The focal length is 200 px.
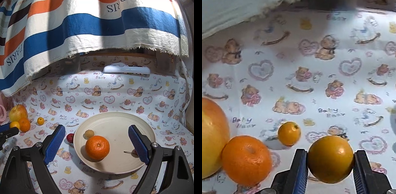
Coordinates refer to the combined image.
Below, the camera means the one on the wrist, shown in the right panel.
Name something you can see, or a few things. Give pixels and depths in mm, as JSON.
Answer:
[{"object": "yellow-orange citrus fruit", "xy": [331, 159], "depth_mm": 104}, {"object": "small kumquat", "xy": [288, 133], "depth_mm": 233}, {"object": "mandarin", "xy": [247, 161], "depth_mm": 175}]

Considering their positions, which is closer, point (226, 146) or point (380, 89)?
point (226, 146)

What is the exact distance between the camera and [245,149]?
7.17 inches

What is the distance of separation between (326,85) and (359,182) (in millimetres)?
233

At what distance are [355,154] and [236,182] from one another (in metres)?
0.126

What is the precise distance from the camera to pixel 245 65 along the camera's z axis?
278 mm

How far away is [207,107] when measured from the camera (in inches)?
7.59

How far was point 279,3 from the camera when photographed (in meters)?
0.173

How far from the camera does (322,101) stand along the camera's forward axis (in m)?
0.320

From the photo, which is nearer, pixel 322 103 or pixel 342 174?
pixel 342 174

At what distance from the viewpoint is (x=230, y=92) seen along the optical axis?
29.5 centimetres

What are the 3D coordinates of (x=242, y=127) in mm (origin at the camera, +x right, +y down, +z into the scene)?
(-81, 43, 279)

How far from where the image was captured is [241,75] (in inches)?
11.20

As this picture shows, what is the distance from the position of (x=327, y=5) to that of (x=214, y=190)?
0.284 m

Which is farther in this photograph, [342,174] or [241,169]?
[241,169]

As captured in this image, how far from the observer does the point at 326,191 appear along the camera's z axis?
0.181m

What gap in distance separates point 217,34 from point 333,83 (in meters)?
0.188

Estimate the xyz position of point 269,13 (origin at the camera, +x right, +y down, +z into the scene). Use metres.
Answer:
(-0.043, -0.112, 0.259)
